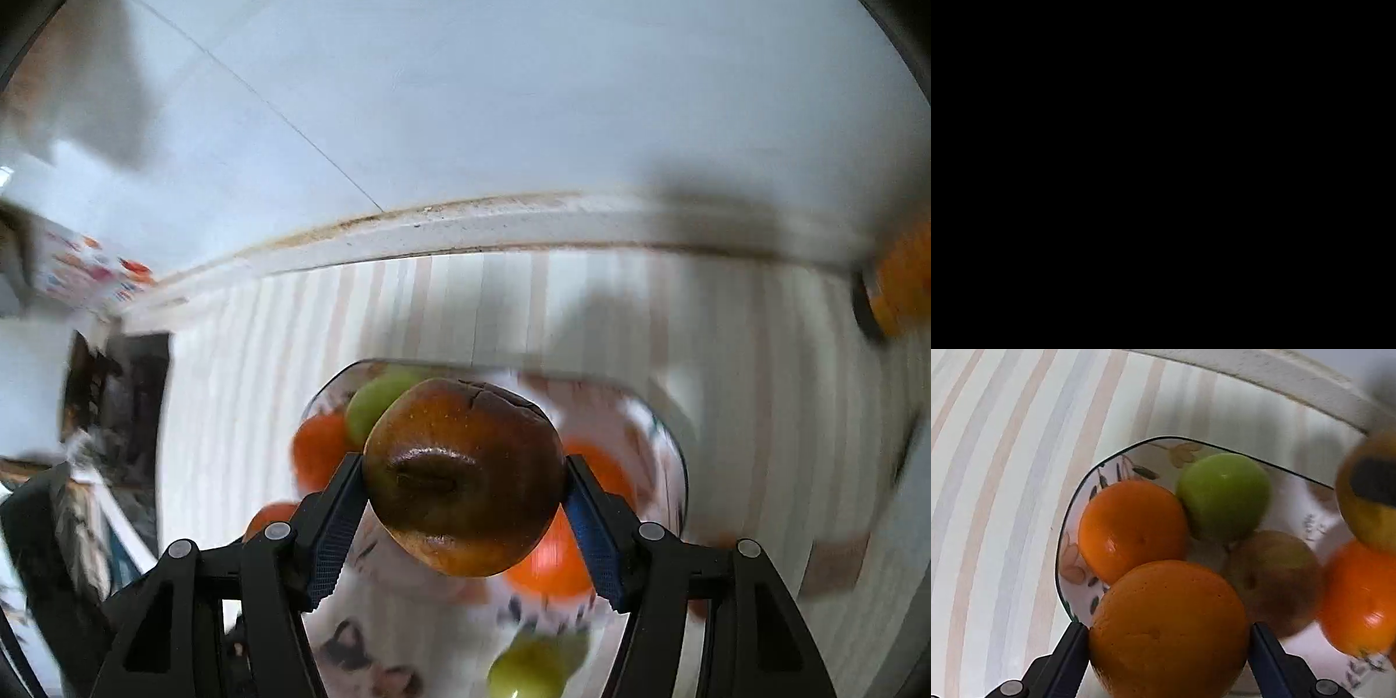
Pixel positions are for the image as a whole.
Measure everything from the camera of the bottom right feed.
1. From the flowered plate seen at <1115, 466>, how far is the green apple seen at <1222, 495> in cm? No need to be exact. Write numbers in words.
Seven centimetres
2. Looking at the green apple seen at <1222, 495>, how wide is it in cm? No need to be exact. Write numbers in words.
Six centimetres
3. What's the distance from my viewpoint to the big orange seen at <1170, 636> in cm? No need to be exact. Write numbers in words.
Nine centimetres
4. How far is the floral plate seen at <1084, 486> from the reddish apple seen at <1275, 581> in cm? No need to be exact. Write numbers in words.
Twelve centimetres
